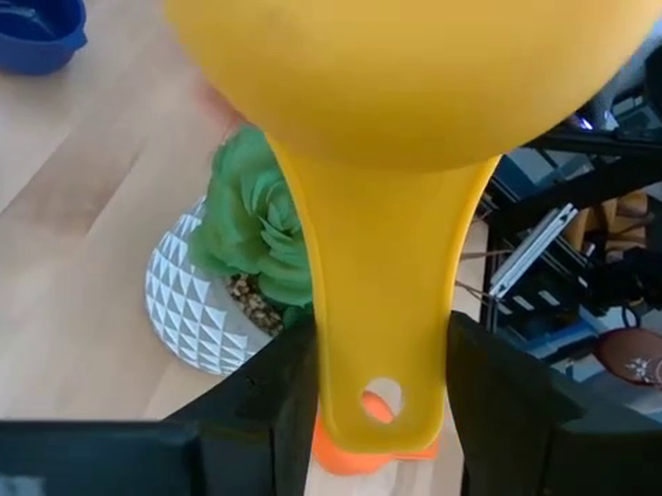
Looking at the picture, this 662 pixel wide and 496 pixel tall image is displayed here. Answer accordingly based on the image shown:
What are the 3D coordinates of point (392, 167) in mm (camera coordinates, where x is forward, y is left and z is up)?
(79, -11, 14)

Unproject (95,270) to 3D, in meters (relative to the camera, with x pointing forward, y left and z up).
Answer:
(0.310, 0.163, -0.016)

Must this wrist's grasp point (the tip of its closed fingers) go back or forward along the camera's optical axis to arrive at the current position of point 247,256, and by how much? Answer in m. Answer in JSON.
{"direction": "forward", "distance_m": 0.103}

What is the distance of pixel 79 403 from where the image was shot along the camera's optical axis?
0.28 metres

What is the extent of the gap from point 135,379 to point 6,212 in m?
0.14

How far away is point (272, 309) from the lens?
23.0cm

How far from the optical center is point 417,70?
6.1 cm

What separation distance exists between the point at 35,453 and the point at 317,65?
0.177ft

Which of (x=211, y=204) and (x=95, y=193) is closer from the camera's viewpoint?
(x=211, y=204)

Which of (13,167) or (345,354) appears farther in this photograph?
(13,167)

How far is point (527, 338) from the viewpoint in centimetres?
111.0

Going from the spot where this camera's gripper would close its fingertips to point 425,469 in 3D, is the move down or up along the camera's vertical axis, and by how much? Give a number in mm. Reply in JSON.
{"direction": "down", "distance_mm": 197}

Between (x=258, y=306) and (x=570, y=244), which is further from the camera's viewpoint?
(x=570, y=244)

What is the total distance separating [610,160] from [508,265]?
17.9 cm

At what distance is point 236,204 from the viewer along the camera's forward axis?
21.2 cm

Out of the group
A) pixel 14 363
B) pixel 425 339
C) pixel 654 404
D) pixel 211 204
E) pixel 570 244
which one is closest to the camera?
pixel 425 339

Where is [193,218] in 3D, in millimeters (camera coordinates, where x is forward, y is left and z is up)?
(260, 80, 17)

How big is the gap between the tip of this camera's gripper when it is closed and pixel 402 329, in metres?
0.01

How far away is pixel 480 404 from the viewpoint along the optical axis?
8.1cm

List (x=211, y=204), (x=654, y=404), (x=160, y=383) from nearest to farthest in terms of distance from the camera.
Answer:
(x=211, y=204) → (x=160, y=383) → (x=654, y=404)

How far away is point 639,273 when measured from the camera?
26.10 inches

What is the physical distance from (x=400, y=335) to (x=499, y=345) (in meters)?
0.02

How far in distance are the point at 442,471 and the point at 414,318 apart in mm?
417

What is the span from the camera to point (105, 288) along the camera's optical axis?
0.31 meters

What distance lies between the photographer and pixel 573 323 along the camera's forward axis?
3.296 ft

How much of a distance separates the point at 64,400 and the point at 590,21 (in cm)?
32.1

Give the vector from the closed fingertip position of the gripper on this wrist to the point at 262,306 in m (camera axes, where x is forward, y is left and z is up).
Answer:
(0.120, 0.047, -0.010)
